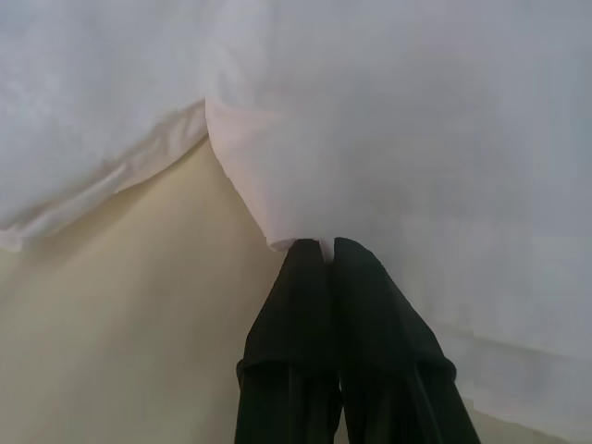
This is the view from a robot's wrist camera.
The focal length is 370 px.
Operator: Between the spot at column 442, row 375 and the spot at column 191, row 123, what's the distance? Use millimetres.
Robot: 98 millimetres
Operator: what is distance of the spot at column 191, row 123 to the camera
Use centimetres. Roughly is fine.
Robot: 12 centimetres
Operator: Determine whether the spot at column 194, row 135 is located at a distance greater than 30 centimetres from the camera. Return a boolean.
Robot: false
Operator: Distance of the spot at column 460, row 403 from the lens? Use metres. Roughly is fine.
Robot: 0.06 metres
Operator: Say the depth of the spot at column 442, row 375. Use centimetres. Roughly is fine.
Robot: 6 centimetres
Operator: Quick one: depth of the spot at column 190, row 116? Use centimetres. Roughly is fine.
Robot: 11 centimetres
